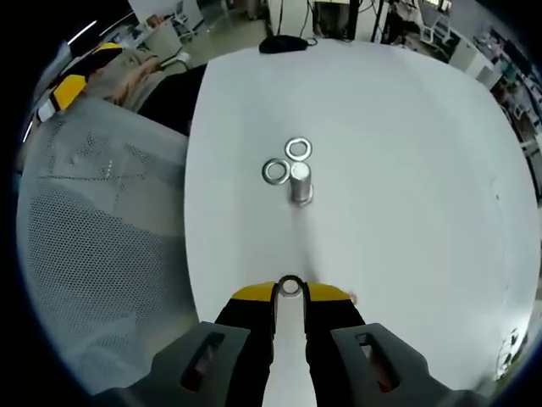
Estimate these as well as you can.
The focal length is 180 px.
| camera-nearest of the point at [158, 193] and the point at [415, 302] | point at [415, 302] |
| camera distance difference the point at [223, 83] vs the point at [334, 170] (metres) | 0.074 |
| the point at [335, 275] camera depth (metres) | 0.188 |
